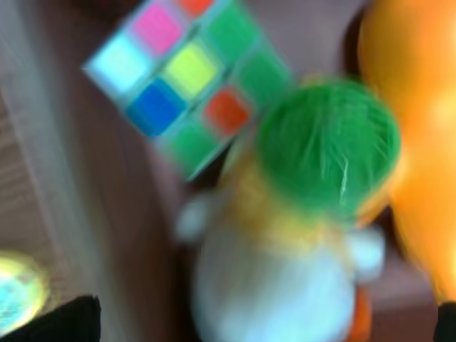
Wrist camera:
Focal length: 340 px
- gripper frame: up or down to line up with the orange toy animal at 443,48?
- up
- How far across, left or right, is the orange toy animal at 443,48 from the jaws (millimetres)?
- 62 millimetres to the right
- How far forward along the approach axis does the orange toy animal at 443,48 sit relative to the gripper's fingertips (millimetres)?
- 59 millimetres
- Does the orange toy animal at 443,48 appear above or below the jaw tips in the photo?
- above
